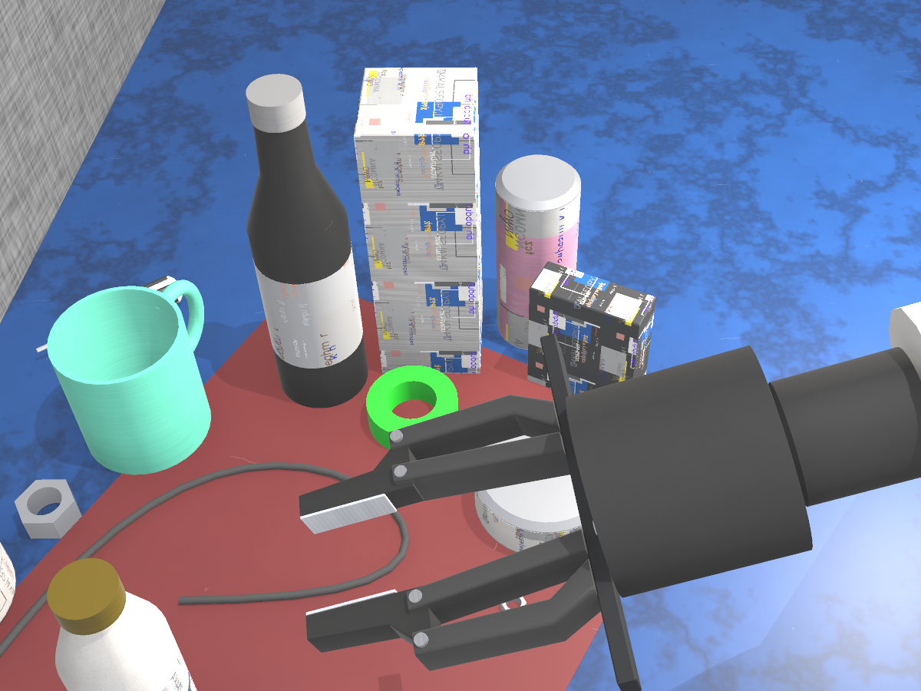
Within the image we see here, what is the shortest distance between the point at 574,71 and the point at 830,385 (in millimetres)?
706

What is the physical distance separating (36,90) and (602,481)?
1260mm

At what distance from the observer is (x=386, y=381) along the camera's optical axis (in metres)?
0.760

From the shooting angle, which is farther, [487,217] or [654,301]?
[487,217]

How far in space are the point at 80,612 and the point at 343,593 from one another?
0.213m

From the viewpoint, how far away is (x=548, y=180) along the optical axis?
0.717m

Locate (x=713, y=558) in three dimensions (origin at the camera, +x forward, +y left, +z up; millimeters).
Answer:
(363, -79, -67)

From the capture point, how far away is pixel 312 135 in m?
0.974

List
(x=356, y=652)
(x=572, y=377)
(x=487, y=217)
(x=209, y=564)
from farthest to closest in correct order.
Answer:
(x=487, y=217) > (x=572, y=377) > (x=209, y=564) > (x=356, y=652)

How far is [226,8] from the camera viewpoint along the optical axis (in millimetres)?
1113

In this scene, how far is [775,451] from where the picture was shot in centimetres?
34.9

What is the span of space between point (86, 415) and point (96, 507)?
0.062 meters

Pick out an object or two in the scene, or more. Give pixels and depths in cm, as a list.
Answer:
- can [532,233]: 71.8 cm

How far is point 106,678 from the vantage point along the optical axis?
508mm

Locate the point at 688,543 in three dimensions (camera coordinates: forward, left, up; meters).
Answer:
(0.358, -0.070, -0.061)

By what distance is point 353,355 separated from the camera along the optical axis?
0.752 m

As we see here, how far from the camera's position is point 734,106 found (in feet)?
3.227

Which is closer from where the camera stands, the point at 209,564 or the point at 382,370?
the point at 209,564
